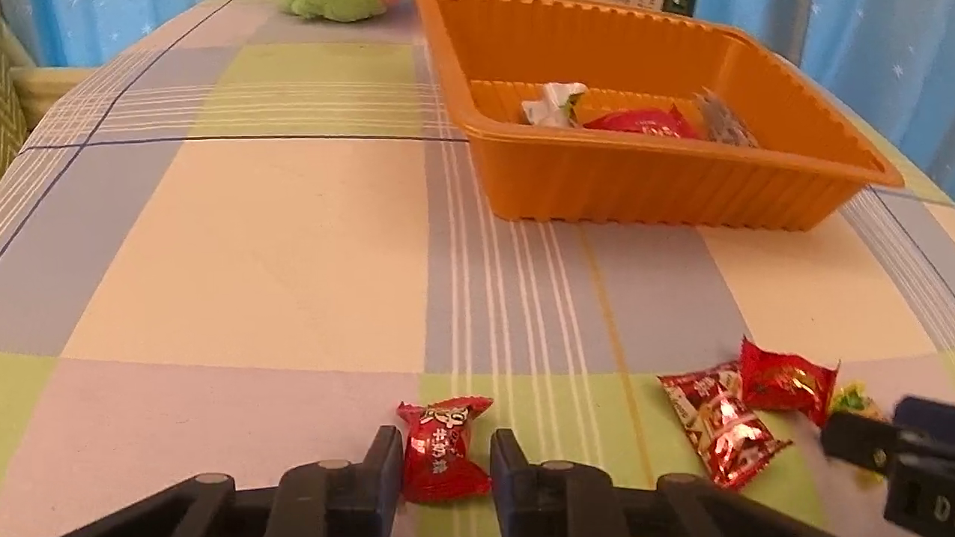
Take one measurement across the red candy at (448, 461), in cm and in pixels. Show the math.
Physical size ≈ 3.1 cm
Edges: (444, 401), (451, 502)
Size in pixels = √((451 - 444)² + (502 - 401)²) = 101 px
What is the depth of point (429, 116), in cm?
34.5
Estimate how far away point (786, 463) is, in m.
0.179
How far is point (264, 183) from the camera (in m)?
0.278
